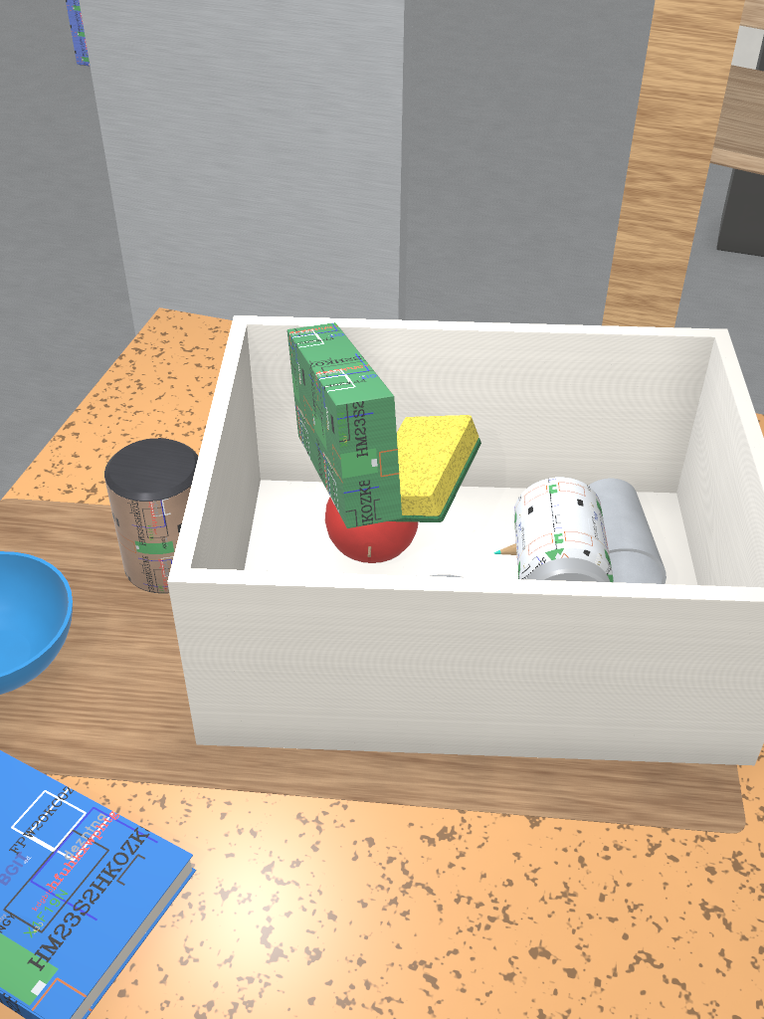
i need the depth for the sponge @ (x=434, y=464)
In millimetres, please. Number only.
Answer:
855
i need the depth for the box @ (x=346, y=424)
In millimetres, please. Number only.
Answer:
755
How far does the jar @ (x=561, y=532) sit from pixel (x=401, y=411) in millimetres? Number only.
Answer:
245
Is the separation between pixel (x=104, y=334) and the camera under 2000 mm? Reply YES or NO.
Answer:
NO
In terms of depth, which comes first from the camera: pixel (x=6, y=171) or pixel (x=344, y=670)?
Answer:
pixel (x=344, y=670)
Give me the range from the camera to the jar @ (x=561, y=532). In millimetres, please. Number only.
Answer:
762
What's the distance from my viewpoint to the can @ (x=149, y=506) in millimetres? Number only.
Answer:
848
